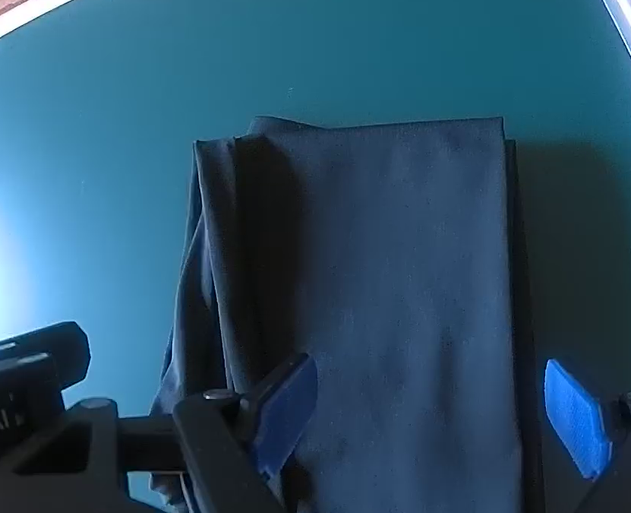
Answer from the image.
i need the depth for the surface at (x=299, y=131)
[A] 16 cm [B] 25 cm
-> B
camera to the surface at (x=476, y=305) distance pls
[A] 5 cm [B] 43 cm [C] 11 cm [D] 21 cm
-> D
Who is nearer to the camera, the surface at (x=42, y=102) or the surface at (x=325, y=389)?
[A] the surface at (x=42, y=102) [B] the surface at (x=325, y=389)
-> B
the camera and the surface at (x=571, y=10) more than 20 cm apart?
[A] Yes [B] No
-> A
